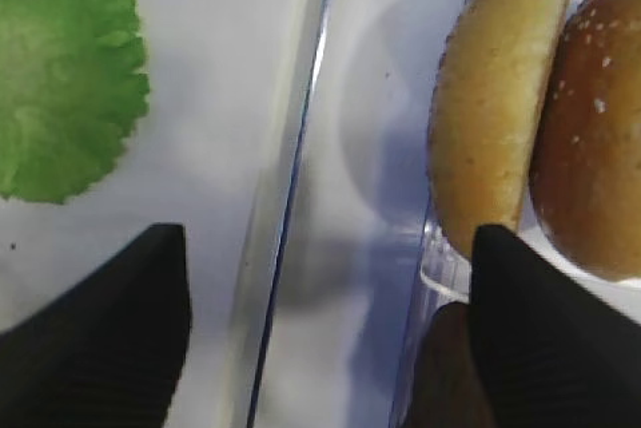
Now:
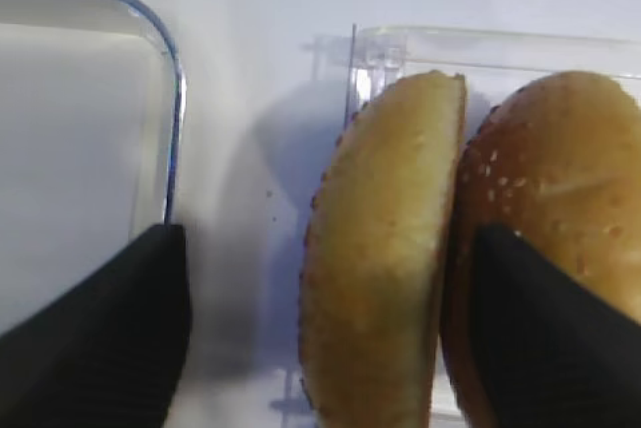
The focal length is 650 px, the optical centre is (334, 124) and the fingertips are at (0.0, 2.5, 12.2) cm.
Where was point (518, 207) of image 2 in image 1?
[610, 41]
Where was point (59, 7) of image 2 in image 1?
out of view
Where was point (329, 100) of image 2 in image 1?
out of view
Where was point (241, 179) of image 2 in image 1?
[364, 63]
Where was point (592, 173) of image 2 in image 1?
out of view
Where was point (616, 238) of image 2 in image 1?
out of view
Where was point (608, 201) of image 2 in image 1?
out of view
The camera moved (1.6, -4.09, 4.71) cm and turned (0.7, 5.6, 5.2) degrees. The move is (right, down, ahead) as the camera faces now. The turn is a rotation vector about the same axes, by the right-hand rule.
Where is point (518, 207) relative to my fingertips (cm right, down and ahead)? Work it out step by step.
In image 1: (610, 41)
Lens distortion: small
Without the rotation = (610, 41) rotated by (-0.7, -5.6, -5.2) degrees = (530, 31)
Parallax in y = 31 - 207 = -176 px
Pixels from centre = 31 - 124 = -93 px
Depth = (focal length * move down - pixels from centre * move ahead) / parallax = (650 * (-4.09) - (-93) * 4.71) / (-176) = (-2658.5 - (-438.03)) / (-176) = -2220.47 / (-176) = 12.6 cm
Right of the camera = (x - centre x) * depth / focal length = (518 - 334) * 12.6 / 650 = 3.6 cm
Down from the camera = (y - centre y) * depth / focal length = (207 - 124) * 12.6 / 650 = 1.6 cm
From the fingertips = (right, down, depth) - fingertips = (3.6, 1.6, 12.6) - (0.0, 2.5, 12.2) = (3.6, -0.9, 0.4) cm
Between the fingers? maybe
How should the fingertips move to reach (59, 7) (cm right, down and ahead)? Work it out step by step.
In image 1: out of view, so can't triangulate
Depth: about 21.0 cm
Right of the camera = (x - centre x) * depth / focal length = (59 - 334) * 21.0 / 650 = -8.9 cm
Down from the camera = (y - centre y) * depth / focal length = (7 - 124) * 21.0 / 650 = -3.8 cm
From the fingertips = (right, down, depth) - fingertips = (-8.9, -3.8, 21.0) - (0.0, 2.5, 12.2) = (-8.9, -6.3, 8.8) cm
Between the fingers? no
